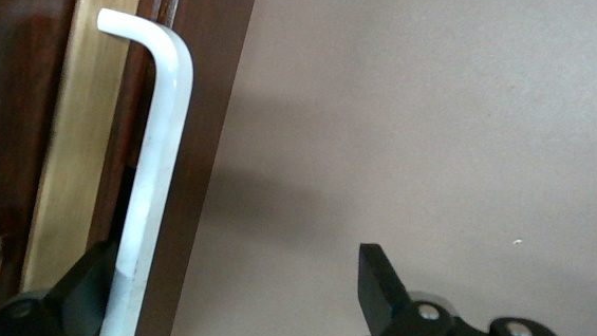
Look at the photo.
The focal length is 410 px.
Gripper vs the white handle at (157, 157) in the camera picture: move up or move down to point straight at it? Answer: up
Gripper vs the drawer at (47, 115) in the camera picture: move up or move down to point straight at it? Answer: up
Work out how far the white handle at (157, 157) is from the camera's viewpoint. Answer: about 0.127 meters
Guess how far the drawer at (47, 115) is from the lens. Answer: about 0.122 meters
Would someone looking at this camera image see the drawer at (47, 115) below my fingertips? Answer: no
